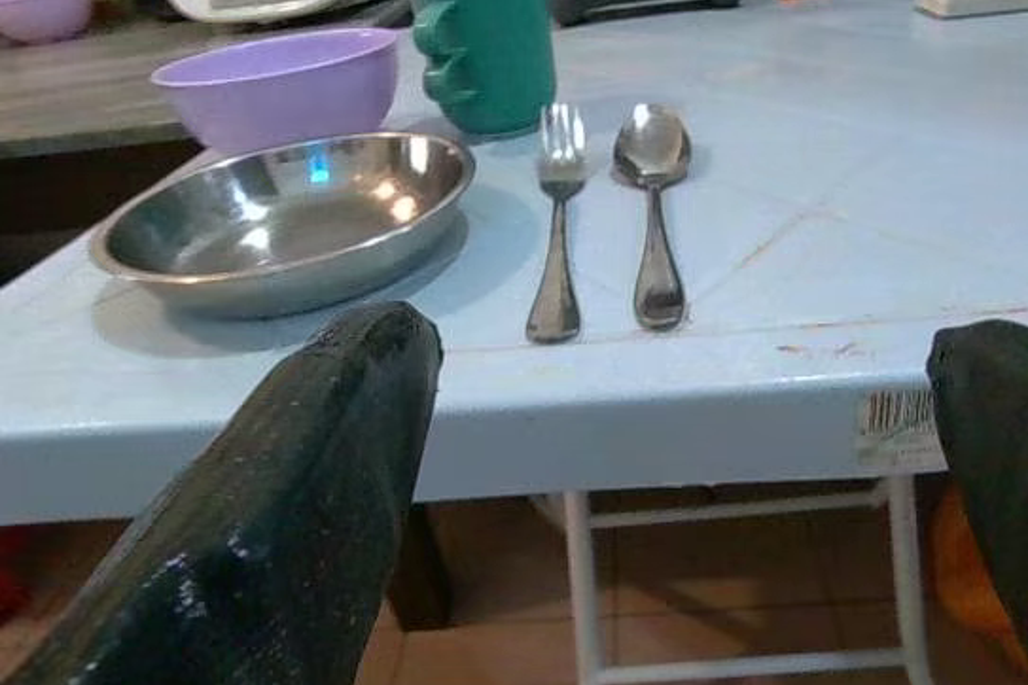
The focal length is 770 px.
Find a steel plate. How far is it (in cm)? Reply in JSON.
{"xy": [286, 222], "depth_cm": 37.5}
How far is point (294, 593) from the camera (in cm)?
6.3
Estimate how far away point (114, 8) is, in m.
1.153
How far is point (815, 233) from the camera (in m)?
0.325
